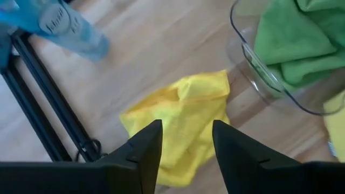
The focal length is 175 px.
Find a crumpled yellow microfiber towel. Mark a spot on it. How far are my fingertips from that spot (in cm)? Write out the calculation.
Where the fingertips would meet: at (190, 129), depth ≈ 11.0 cm
Crumpled yellow microfiber towel: at (178, 115), depth ≈ 26.2 cm
Ahead = object depth − fingertip depth = 26.2 − 11.0 = 15.2 cm
Right of the fingertips ≈ -0.4 cm
Down from the fingertips ≈ 0.6 cm
Total distance = √(ahead² + right² + down²) = √(15.2² + (-0.4)² + 0.6²) = 15.2 cm
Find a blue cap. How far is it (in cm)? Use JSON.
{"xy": [65, 24], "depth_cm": 24.1}
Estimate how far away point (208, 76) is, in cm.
28.4
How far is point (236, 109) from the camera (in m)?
0.296
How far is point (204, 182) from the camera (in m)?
0.294
